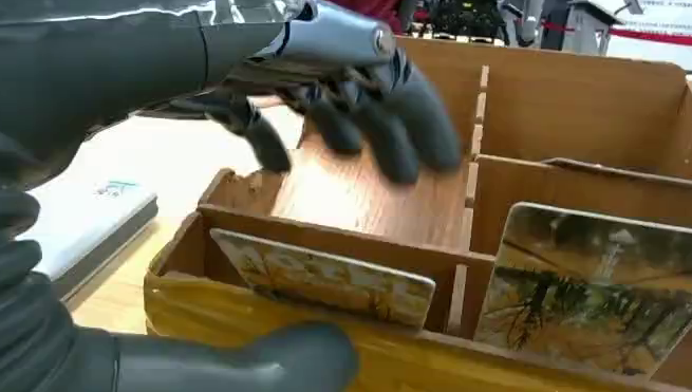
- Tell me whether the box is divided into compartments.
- Yes, it has dividers.
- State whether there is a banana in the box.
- No, there isn't one.
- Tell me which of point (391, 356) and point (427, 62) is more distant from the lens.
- point (427, 62)
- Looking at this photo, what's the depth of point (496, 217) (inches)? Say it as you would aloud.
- seven inches
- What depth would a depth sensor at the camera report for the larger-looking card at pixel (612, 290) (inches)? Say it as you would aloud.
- five inches
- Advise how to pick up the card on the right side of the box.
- Pinch its top edge and lift gently.
